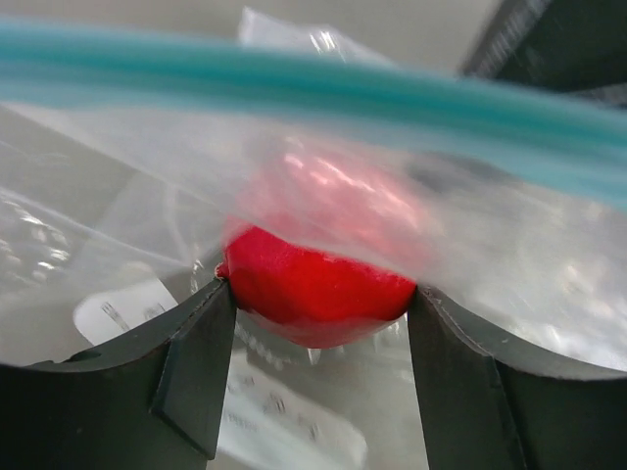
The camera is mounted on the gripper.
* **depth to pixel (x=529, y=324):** 197 millimetres
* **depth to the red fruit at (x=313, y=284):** 115 millimetres
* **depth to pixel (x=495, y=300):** 197 millimetres
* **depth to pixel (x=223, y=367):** 124 millimetres
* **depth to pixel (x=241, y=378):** 165 millimetres
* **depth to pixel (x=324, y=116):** 205 millimetres
